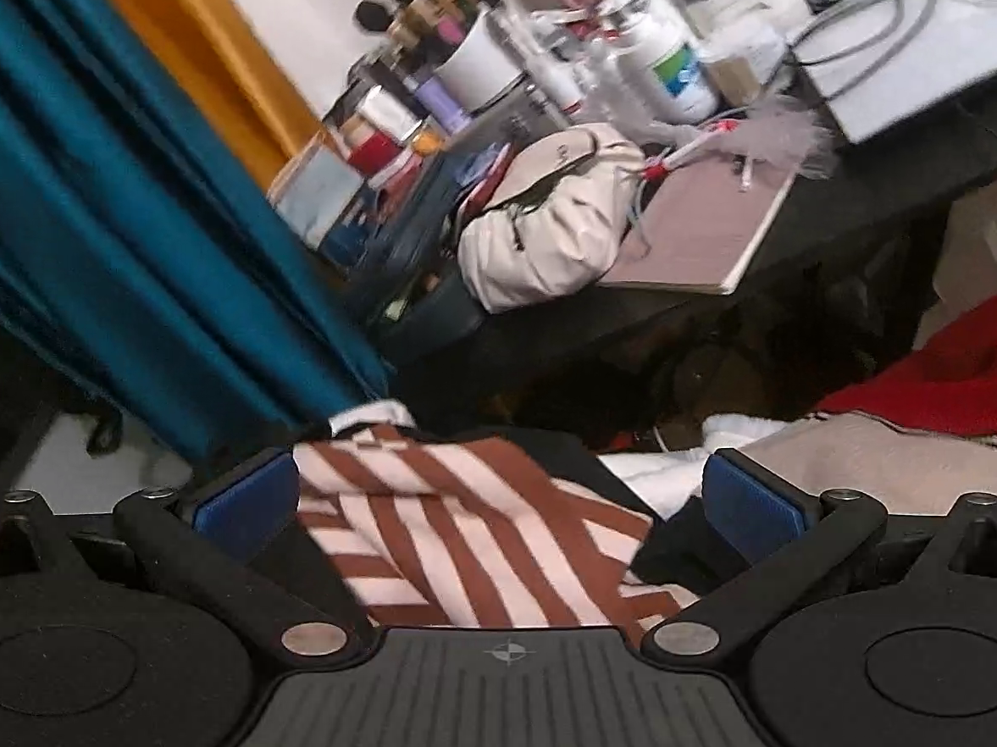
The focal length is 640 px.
At full length, the white bag measures close to 0.255 m.
